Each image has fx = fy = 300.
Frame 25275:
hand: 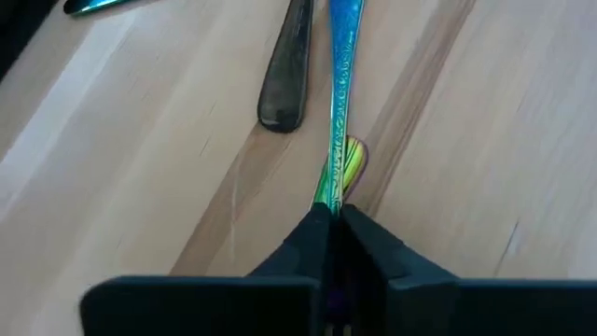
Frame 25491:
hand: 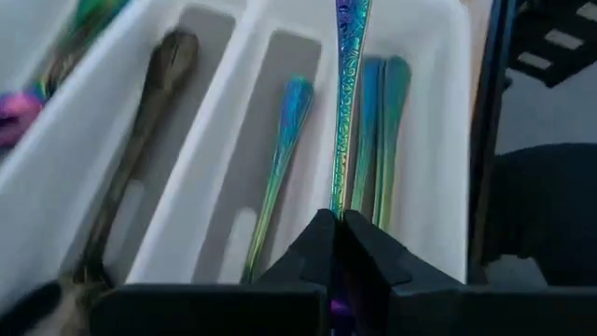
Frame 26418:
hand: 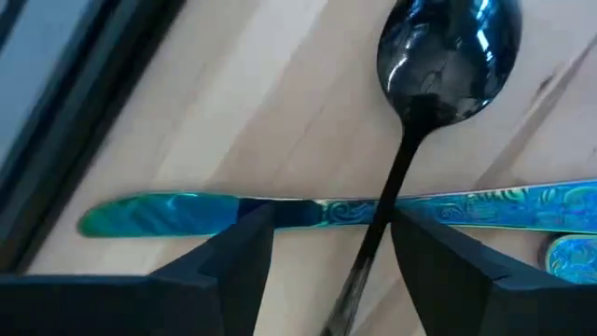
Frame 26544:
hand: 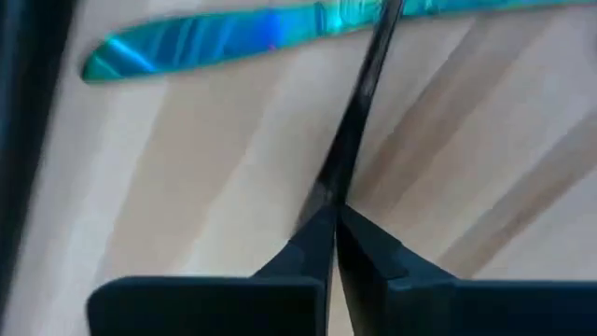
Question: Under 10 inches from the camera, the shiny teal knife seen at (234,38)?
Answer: yes

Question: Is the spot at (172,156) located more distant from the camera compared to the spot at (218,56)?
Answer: yes

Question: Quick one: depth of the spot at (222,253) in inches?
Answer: 5.9 inches

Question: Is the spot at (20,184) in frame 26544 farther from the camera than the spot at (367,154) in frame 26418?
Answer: yes

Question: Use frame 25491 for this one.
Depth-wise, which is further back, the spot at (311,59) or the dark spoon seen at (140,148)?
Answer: the spot at (311,59)

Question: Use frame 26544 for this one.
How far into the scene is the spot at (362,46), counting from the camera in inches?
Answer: 4.2 inches

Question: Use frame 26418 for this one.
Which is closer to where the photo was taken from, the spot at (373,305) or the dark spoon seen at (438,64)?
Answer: the dark spoon seen at (438,64)

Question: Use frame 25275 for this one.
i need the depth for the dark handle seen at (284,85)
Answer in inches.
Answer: 4.8 inches

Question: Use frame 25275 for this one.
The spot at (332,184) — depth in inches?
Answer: 4.3 inches

